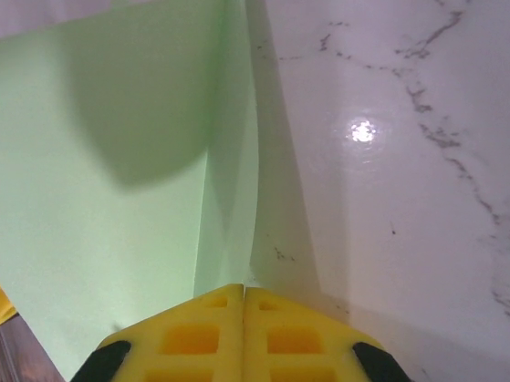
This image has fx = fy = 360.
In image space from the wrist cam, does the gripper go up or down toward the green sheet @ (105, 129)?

Up.

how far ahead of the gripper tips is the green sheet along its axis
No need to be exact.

Approx. 0.02 metres.

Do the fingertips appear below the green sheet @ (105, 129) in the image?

Yes.

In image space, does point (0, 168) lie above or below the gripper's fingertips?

Above.

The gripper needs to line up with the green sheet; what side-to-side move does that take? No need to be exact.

0.04 metres left.

